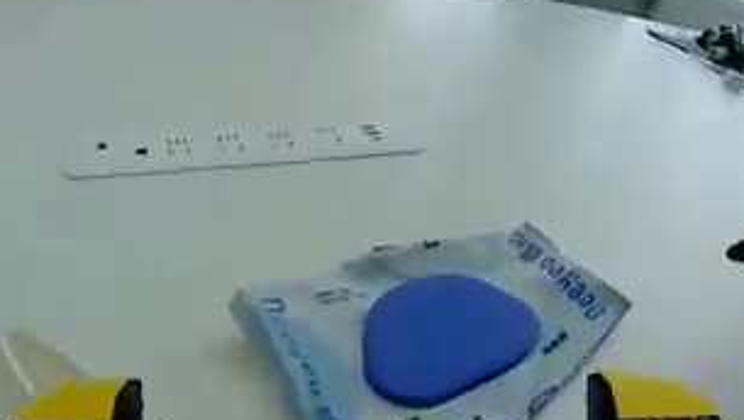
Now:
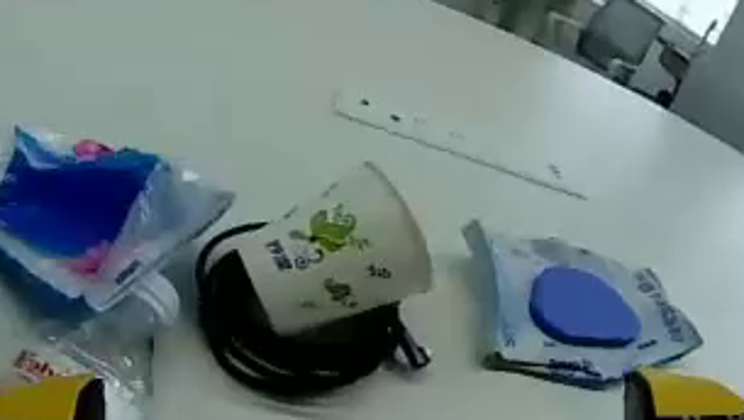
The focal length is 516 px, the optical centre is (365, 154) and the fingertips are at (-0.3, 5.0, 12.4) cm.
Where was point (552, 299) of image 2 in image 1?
[393, 348]
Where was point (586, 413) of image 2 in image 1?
out of view
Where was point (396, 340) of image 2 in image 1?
out of view
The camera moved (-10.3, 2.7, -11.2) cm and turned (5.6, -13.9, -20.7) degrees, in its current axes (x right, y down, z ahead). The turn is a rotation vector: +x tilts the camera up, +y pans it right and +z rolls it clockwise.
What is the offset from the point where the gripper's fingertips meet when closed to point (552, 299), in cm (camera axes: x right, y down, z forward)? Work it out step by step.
Same point in image 1: (393, 348)
Lens distortion: large, but it has little effect on this depth
With the camera's turn undone = (393, 348) rotated by (-5.6, 13.9, 20.7) degrees = (437, 434)
Disparity in y = 434 - 299 = 135 px
Pixels from centre = 434 - 154 = 280 px
Depth = (focal length · move down - pixels from centre · move ahead) / disparity = (516 · 2.7 - 280 · (-11.2)) / 135 = (1393.2 - (-3136)) / 135 = 4529.2 / 135 = 33.5 cm
Right of the camera ≈ 13.1 cm
Down from the camera ≈ 10.2 cm
Offset = (right, down, depth) - fingertips = (13.1, 10.2, 33.5) - (-0.3, 5.0, 12.4) = (13.4, 5.2, 21.1) cm
Between the fingers? no
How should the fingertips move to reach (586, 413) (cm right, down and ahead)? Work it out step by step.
Same point in image 1: out of view, so can't triangulate
Depth ≈ 27.8 cm
Right of the camera ≈ 14.1 cm
Down from the camera ≈ 16.6 cm
Offset = (right, down, depth) - fingertips = (14.1, 16.6, 27.8) - (-0.3, 5.0, 12.4) = (14.4, 11.6, 15.4) cm
Between the fingers? no
